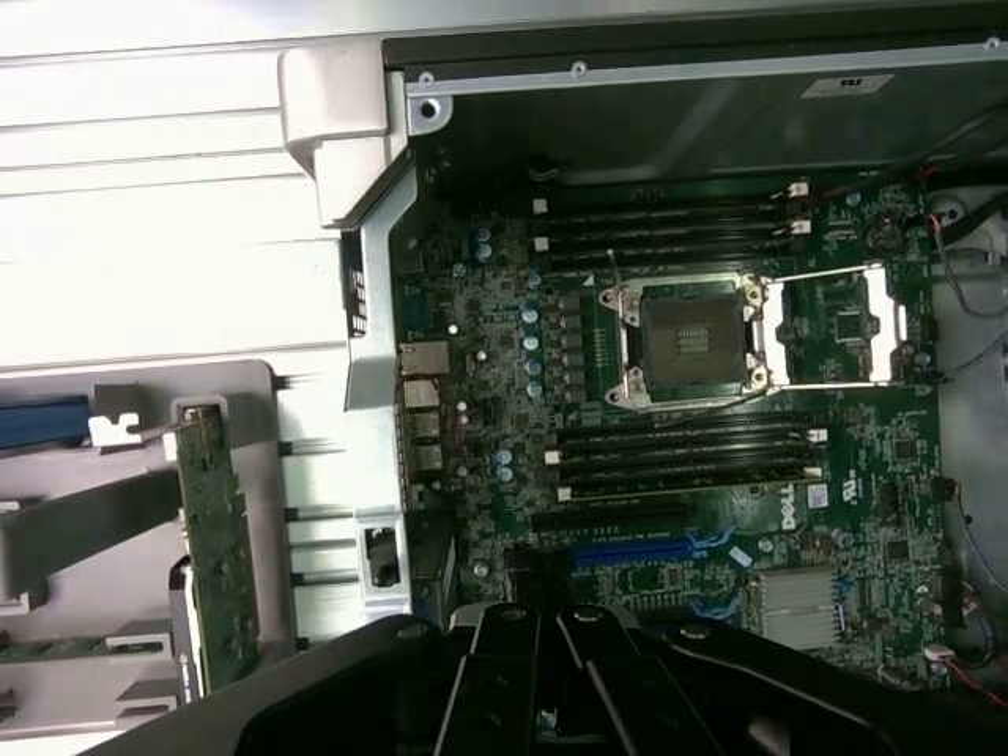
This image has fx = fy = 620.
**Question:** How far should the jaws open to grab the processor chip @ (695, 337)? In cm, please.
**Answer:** ~5.7 cm

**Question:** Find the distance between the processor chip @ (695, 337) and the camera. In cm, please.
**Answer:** ~35.0 cm

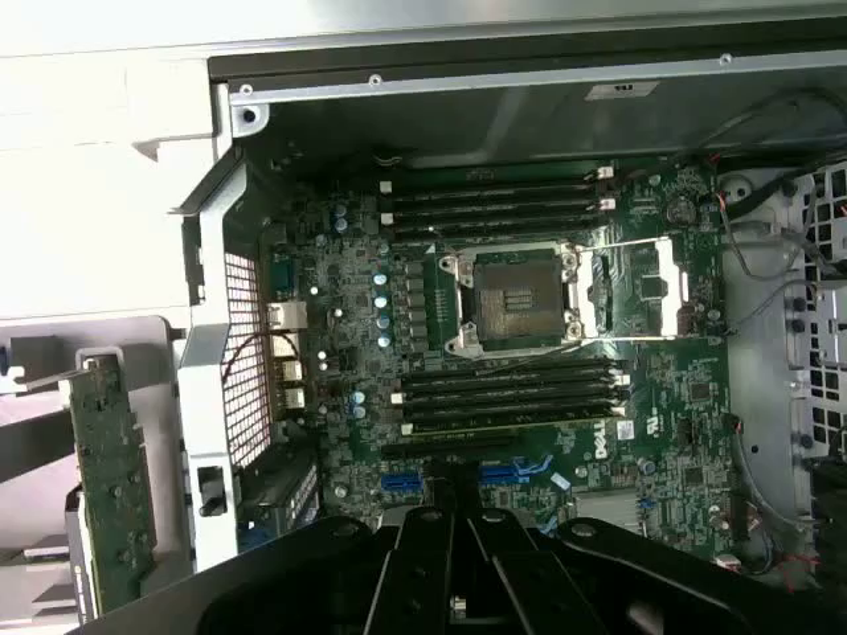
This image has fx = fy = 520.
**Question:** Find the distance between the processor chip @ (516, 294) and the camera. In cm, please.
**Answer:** ~34.9 cm

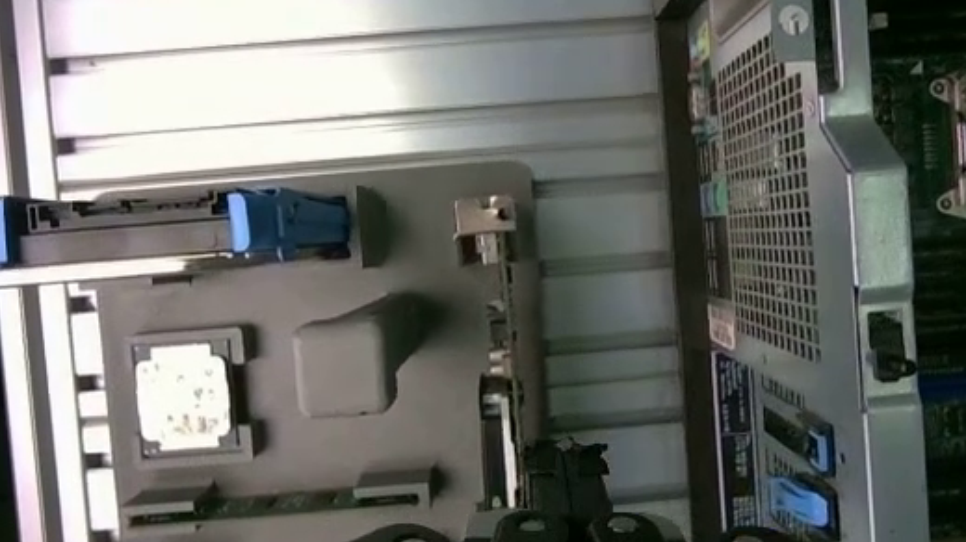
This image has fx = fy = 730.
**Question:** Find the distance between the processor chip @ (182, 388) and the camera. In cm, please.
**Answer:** ~34.5 cm

